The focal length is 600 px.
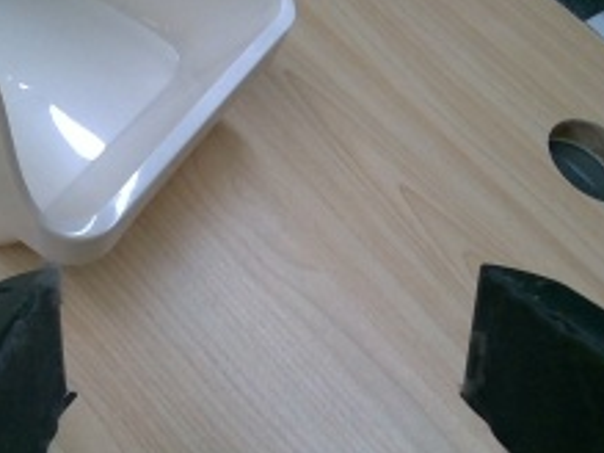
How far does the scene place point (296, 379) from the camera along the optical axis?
21.4 cm

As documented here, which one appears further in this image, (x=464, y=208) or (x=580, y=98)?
(x=580, y=98)

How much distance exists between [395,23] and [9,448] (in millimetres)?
302

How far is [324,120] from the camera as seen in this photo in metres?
0.279

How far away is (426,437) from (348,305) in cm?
5.5

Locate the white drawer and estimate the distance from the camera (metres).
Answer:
[45, 95], 0.239 metres

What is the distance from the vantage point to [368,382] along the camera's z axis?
22.3 cm

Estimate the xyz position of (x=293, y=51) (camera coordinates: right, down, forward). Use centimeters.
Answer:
(-0.5, -8.4, 29.6)

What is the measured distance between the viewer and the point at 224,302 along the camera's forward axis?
219mm

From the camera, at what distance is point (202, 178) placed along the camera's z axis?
0.243m

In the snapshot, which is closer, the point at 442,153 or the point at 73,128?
the point at 73,128

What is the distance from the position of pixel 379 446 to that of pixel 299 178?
0.112 m

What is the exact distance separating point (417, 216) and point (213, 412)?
0.125 m

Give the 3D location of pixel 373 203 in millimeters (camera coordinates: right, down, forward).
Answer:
(29, -10, 264)

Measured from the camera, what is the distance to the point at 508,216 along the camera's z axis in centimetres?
28.4

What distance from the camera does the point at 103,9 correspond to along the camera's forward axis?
0.272 metres

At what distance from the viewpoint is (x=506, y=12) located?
361 millimetres

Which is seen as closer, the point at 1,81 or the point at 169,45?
the point at 1,81
